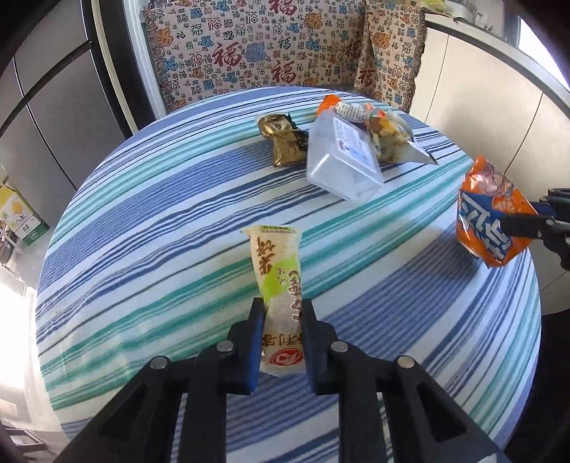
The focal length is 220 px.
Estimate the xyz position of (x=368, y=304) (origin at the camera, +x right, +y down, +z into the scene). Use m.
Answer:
(0.058, 0.039, 0.135)

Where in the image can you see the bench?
(278, 53)

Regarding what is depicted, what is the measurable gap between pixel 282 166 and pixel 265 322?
0.16 m

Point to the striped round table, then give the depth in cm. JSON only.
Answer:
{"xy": [160, 221], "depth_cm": 17.7}

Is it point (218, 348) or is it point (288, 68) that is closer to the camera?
point (218, 348)

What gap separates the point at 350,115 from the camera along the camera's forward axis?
0.795 ft

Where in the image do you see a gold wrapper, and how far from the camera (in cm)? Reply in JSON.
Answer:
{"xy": [283, 139], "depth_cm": 20.5}

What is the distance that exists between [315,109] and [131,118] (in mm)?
819

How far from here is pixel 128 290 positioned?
141mm

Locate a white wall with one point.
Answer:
(481, 93)

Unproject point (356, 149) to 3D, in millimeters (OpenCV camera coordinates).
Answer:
(63, -82, 164)

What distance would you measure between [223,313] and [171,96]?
3.195 ft

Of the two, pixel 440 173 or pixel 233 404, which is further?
pixel 440 173

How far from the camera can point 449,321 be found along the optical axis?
0.12m

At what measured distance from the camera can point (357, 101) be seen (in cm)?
32.8

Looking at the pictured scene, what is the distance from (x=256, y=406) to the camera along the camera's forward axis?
0.10m

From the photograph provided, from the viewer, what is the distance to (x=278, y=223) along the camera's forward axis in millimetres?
172

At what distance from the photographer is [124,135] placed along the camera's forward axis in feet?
2.25

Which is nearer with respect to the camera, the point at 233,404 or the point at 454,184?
the point at 233,404

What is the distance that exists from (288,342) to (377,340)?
0.211 feet

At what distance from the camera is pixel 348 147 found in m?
0.16
